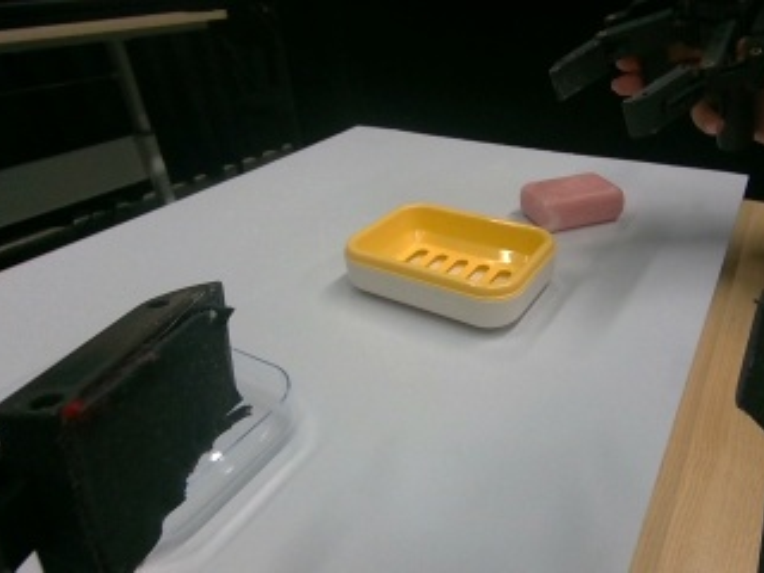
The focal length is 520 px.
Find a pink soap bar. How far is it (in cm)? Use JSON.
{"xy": [569, 201], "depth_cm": 42.9}
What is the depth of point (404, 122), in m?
1.23
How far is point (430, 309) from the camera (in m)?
0.33
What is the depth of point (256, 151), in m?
2.10
